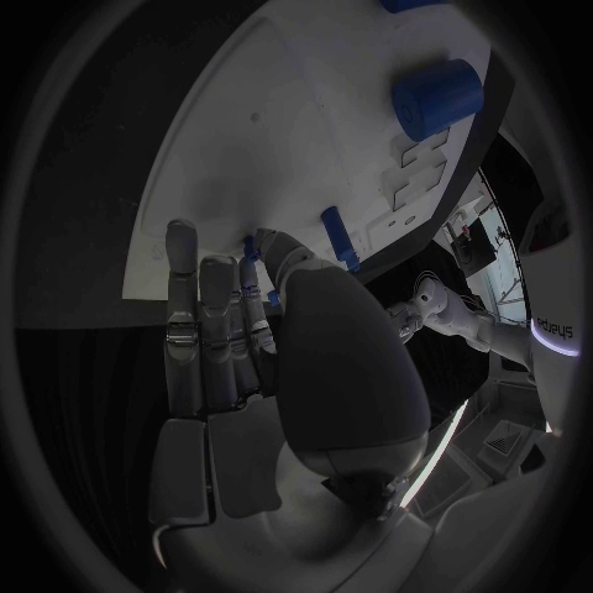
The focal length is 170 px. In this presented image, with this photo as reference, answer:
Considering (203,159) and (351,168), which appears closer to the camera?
(203,159)

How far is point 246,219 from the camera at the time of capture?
10.7cm

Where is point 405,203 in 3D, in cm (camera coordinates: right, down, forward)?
(13.0, -8.5, 15.2)

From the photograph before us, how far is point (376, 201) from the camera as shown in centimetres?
17.0

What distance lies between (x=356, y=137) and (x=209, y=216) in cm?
10.8

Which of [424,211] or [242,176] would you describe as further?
[424,211]

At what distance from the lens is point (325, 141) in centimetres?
7.6

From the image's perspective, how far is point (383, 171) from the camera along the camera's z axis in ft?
0.420

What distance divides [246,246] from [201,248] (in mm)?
34

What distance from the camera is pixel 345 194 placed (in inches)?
4.87

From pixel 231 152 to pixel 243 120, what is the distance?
14mm

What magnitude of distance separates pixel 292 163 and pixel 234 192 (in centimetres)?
3.5

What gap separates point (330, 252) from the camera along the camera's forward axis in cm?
24.3

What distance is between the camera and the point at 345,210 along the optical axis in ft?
0.469

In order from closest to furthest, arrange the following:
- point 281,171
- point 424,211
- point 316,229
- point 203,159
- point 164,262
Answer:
1. point 203,159
2. point 281,171
3. point 164,262
4. point 316,229
5. point 424,211

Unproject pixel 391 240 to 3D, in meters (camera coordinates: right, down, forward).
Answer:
(0.206, -0.094, 0.301)

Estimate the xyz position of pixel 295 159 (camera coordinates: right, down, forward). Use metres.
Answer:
(0.002, -0.061, 0.081)

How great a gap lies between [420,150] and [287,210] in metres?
0.127

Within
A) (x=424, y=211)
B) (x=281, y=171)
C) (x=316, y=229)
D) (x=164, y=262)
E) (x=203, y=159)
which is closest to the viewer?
(x=203, y=159)

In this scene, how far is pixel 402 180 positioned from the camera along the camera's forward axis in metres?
0.122

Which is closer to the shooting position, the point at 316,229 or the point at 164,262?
the point at 164,262

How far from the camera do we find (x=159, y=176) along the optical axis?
53 millimetres

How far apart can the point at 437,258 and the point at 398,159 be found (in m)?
1.649
